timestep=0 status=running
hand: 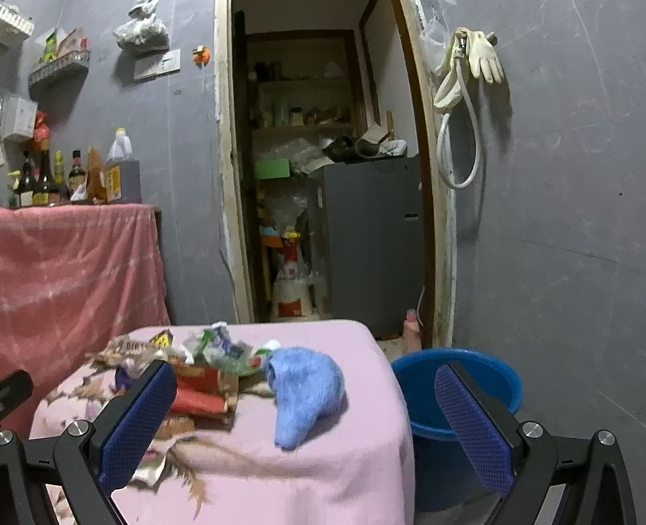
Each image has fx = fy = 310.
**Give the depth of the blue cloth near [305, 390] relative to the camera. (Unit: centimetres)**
26 centimeters.

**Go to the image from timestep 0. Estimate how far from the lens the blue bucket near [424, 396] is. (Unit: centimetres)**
61 centimeters.

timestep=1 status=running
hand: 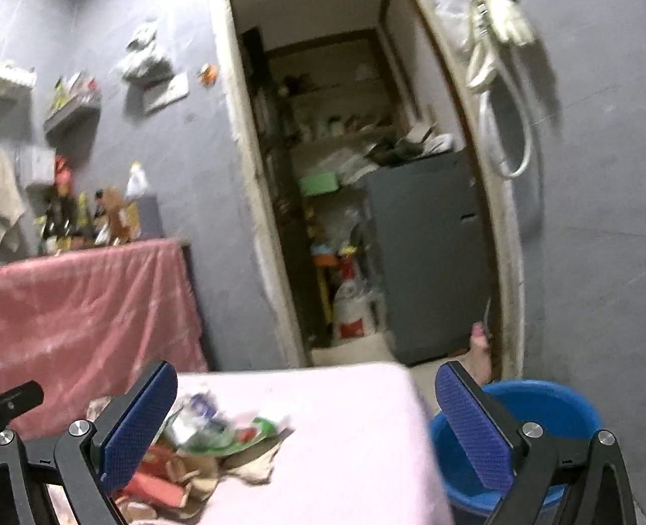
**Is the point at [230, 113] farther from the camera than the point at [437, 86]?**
No.

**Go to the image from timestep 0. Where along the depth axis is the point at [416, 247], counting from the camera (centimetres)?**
143 centimeters.

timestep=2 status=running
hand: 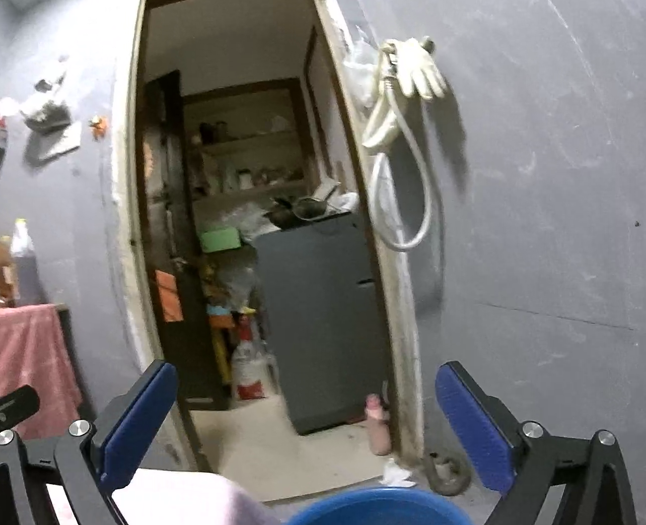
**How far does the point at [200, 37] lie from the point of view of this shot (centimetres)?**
134 centimeters.

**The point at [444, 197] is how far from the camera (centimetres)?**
74 centimeters.

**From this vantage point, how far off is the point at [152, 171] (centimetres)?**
149 centimeters.

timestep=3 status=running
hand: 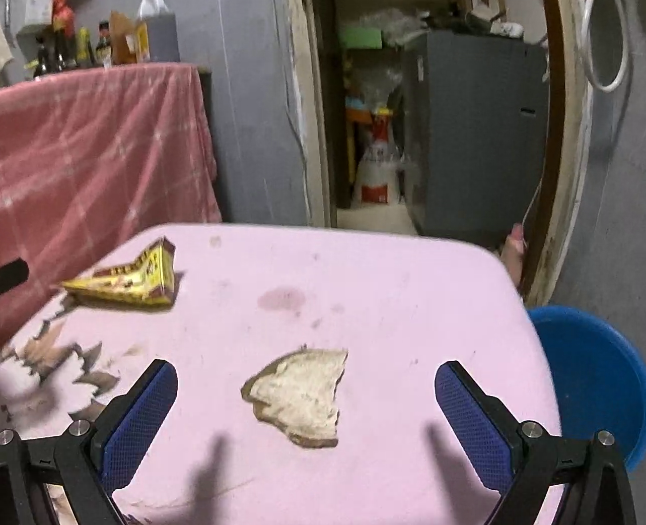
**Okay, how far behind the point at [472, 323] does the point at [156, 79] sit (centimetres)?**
23 centimeters.

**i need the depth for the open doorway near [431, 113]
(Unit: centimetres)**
93 centimeters.

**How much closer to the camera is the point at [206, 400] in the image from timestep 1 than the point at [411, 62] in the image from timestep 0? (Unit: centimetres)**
70 centimeters.

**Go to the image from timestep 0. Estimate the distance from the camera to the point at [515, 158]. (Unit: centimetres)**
74 centimeters.

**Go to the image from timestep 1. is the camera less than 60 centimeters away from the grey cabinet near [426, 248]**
No.

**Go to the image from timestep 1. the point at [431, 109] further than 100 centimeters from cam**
Yes.

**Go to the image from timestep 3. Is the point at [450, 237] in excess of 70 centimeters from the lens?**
Yes.

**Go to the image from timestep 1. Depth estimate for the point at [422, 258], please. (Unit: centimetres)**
120 centimeters.

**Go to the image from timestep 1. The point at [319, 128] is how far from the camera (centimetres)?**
205 centimeters.

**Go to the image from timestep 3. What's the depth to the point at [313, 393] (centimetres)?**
16 centimeters.

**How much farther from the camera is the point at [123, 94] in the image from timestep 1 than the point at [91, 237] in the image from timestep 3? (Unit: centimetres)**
48 centimeters.

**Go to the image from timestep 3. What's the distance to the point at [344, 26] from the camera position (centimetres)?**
143 centimeters.

